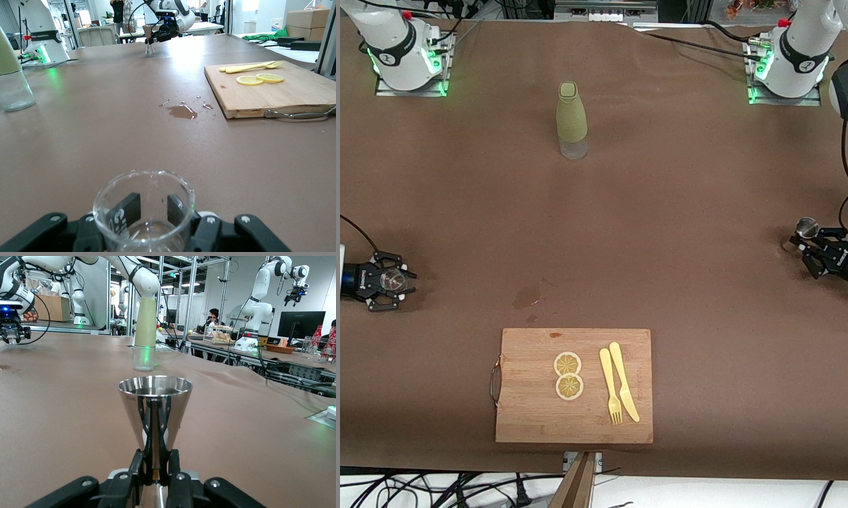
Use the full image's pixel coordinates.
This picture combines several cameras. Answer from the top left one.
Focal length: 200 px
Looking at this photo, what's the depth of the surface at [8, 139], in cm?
The surface at [8, 139] sits about 34.7 cm away.
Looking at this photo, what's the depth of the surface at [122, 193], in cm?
The surface at [122, 193] sits about 14.5 cm away.
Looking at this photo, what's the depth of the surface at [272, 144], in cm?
The surface at [272, 144] sits about 26.9 cm away.
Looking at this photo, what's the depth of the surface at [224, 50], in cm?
The surface at [224, 50] sits about 92.3 cm away.
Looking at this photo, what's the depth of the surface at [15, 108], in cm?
The surface at [15, 108] sits about 46.8 cm away.
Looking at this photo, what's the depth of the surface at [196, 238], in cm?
The surface at [196, 238] sits about 9.2 cm away.
